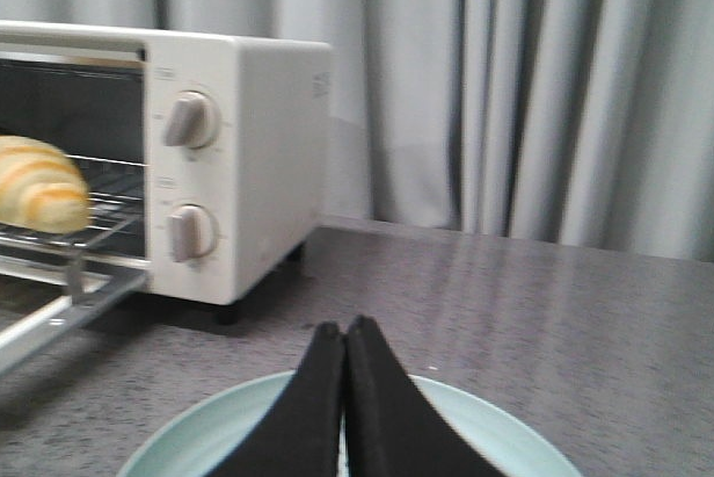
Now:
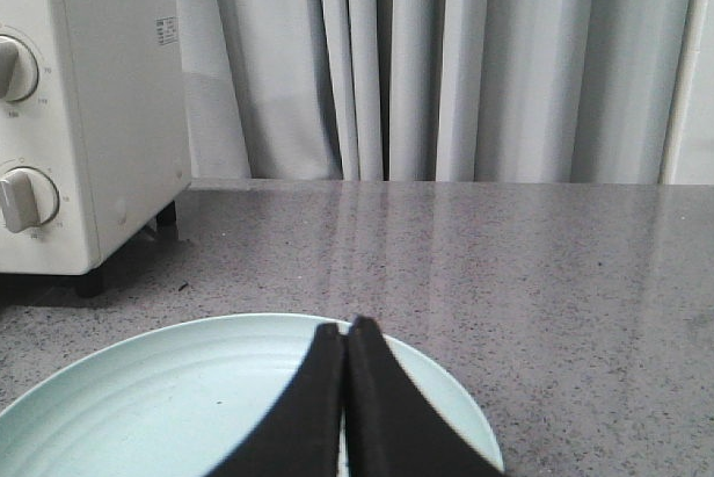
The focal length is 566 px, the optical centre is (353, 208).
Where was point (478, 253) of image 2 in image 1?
[604, 332]
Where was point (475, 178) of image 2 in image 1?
[605, 244]
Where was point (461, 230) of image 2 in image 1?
[587, 303]
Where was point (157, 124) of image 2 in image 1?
[301, 170]
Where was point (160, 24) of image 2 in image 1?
[317, 79]
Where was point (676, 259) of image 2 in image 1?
out of view
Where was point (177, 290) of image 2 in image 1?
[302, 329]
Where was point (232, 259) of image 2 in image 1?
[354, 303]
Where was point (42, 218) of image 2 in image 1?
[201, 251]
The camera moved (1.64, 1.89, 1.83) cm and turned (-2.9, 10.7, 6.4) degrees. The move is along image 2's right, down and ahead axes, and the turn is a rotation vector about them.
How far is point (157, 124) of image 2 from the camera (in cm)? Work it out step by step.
Match in image 1: (301, 170)
Lens distortion: small
Without the rotation = (301, 170) rotated by (2.9, -10.7, -6.4) degrees = (185, 152)
Disparity in x = 185 - 157 = 28 px
Pixels from centre = 185 - 353 = -168 px
Depth = (focal length · move right - pixels from centre · move ahead) / disparity = (566 · 1.64 - (-168) · 1.83) / 28 = (928.24 - (-307.44)) / 28 = 1235.68 / 28 = 44.1 cm
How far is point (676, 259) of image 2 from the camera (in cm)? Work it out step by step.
Match in image 1: out of view, so can't triangulate
Depth ≈ 45.0 cm
